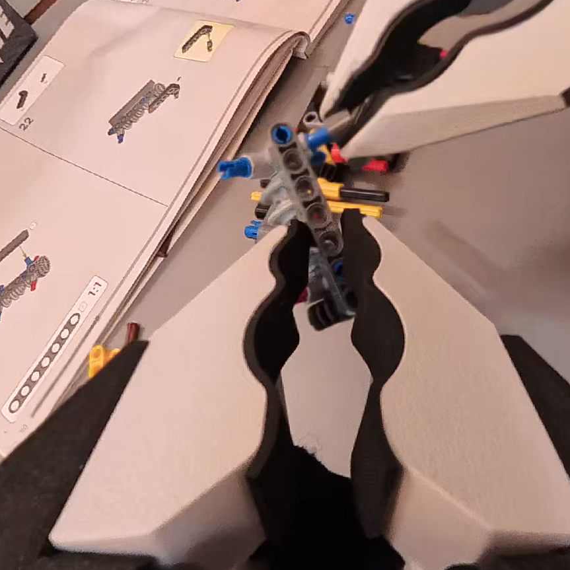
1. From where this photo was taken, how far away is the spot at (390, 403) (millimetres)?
Approximately 80 millimetres.
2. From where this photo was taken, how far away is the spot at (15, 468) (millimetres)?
Approximately 76 millimetres.
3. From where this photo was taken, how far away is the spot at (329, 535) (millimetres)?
Approximately 184 millimetres.
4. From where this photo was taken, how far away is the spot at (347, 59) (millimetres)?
Approximately 146 millimetres.
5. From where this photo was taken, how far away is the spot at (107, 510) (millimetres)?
Approximately 69 millimetres.
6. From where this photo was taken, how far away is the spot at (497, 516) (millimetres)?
Approximately 64 millimetres.
